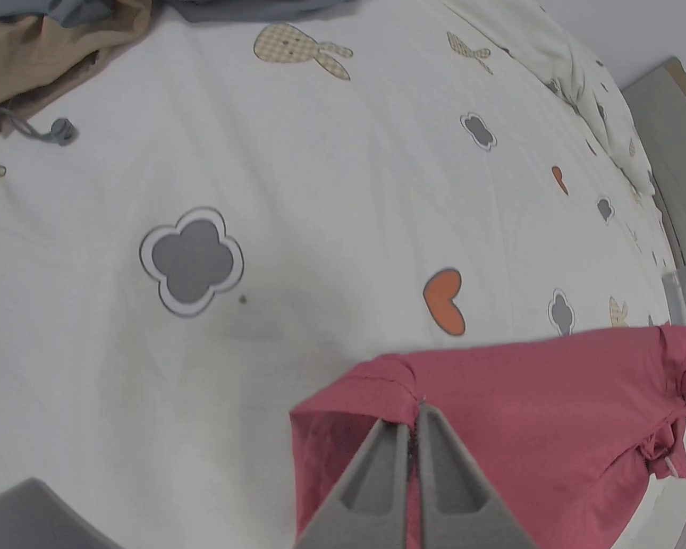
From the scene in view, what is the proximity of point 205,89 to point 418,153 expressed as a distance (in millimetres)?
150

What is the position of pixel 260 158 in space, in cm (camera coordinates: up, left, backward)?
(6.2, 4.7, -14.5)

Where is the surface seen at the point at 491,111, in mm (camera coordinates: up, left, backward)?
(187, -160, -251)

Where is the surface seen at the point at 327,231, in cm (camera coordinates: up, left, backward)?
(2.2, 0.9, -14.7)

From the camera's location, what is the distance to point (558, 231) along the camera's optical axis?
231 mm

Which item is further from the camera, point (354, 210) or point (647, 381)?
point (647, 381)

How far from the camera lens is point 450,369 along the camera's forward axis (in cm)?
13.9

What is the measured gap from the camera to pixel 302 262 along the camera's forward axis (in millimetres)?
138

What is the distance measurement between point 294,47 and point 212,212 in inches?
6.00

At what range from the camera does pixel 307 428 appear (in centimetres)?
11.5

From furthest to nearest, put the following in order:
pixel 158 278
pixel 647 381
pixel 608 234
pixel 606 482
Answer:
pixel 608 234 → pixel 647 381 → pixel 606 482 → pixel 158 278

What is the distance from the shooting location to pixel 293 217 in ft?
0.467

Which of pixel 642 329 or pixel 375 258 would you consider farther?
pixel 642 329

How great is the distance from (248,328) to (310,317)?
0.092 feet

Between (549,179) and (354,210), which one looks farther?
(549,179)

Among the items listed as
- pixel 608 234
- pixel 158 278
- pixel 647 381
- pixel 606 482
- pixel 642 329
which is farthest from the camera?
pixel 608 234

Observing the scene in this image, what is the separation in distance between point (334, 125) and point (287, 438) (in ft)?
0.584

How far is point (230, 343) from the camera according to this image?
118 mm

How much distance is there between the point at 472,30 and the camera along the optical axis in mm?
324

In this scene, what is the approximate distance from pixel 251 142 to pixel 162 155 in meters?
0.048

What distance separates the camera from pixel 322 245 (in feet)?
0.472

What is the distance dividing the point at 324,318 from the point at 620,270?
0.433 meters

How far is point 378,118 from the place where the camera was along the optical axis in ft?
0.605
